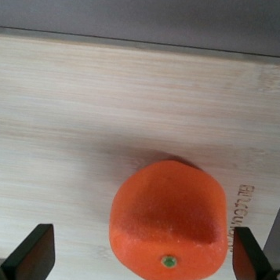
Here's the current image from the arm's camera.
Prompt: If I'm looking through this camera, how far away is the orange at (x=168, y=219)?
a: 15.8 cm b: 26.7 cm
Response: a: 15.8 cm

Prompt: How far across, left or right, is the orange at (x=168, y=219) from the jaws in centimetres?
Response: Right by 1.3 cm

Prompt: Looking through the wrist camera, do I go up or down to face the orange at (x=168, y=219) head-on?
a: down b: up
Response: b: up

